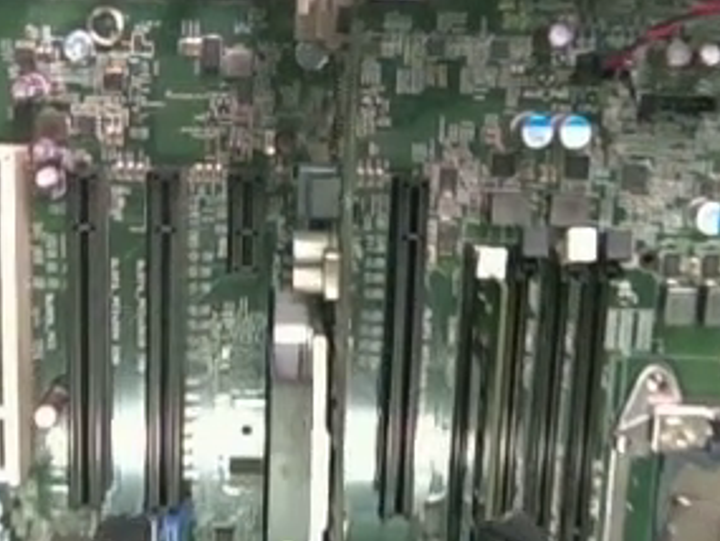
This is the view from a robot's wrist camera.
* **point (458, 471) depth value:** 26.9 cm
* **the bare motherboard near (476, 243) depth from viewpoint:** 25.7 cm
* **point (13, 405) distance to camera:** 24.4 cm
* **depth to point (617, 135):** 25.6 cm
* **point (395, 527) range from camera:** 27.2 cm
* **estimated depth of point (370, 87):** 24.9 cm
